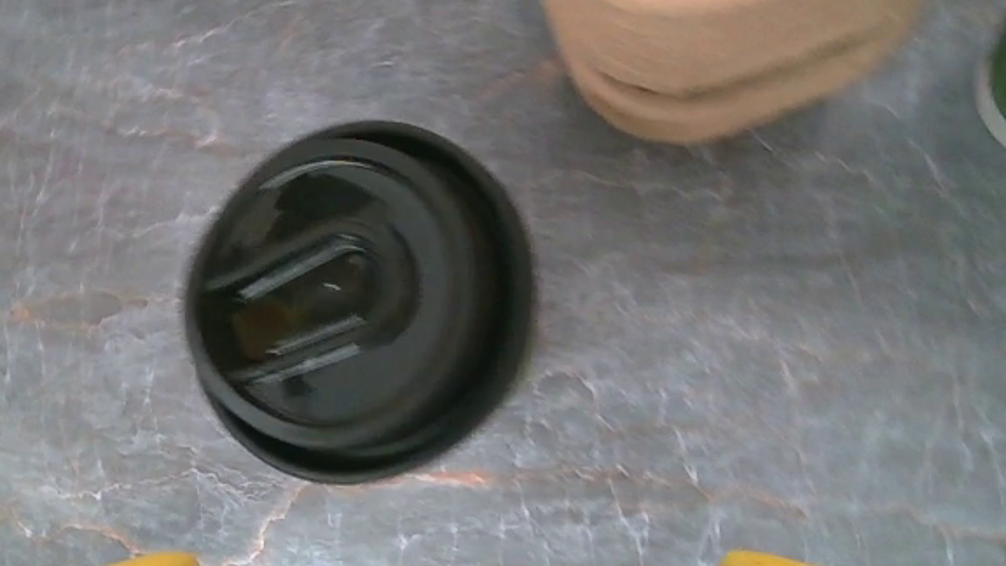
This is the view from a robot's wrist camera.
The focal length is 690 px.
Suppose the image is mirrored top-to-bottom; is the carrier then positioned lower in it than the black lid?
yes
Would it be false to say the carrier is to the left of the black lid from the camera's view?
yes
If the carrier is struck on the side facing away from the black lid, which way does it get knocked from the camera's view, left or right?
left
